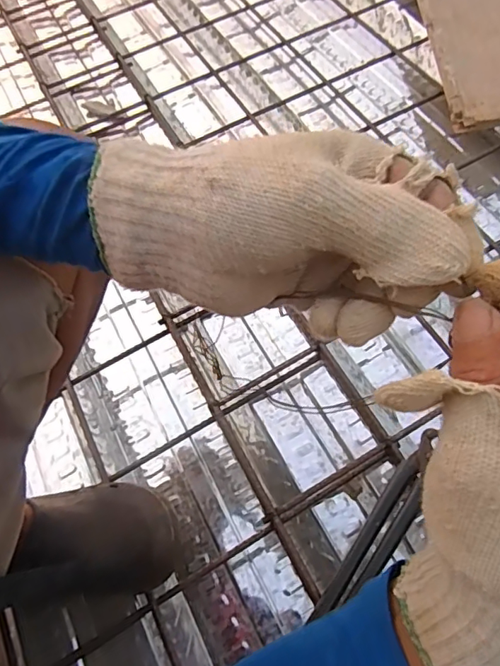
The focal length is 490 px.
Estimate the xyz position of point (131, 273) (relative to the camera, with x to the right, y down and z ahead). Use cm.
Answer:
(-5.2, -2.7, 22.8)

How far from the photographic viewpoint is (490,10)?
33.33 inches

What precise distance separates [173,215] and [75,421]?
54.3cm

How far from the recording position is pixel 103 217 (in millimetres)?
215

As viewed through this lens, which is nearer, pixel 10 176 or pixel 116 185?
pixel 116 185

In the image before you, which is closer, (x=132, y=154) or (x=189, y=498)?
(x=132, y=154)

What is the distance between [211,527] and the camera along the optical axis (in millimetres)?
624

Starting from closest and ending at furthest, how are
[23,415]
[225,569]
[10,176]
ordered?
[10,176] → [23,415] → [225,569]

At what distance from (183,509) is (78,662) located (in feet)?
0.597

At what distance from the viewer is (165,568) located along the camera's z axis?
20.71 inches

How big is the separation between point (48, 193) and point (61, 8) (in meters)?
1.182

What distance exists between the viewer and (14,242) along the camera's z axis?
0.254m

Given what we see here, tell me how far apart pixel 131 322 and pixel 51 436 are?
25.1cm

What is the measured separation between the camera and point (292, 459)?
60.0 centimetres

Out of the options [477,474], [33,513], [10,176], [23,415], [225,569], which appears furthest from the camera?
[225,569]

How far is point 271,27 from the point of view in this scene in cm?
105.2

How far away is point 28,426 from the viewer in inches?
14.74

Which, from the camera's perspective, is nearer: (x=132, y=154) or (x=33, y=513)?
(x=132, y=154)

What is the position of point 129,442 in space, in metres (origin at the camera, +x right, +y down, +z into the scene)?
(-0.159, 0.148, 0.695)

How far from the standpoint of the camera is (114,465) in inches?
26.24

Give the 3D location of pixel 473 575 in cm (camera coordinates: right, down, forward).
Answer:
(8.2, 8.8, 17.3)

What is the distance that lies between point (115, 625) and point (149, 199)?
0.518m

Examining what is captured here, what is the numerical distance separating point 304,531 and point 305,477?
0.072 m
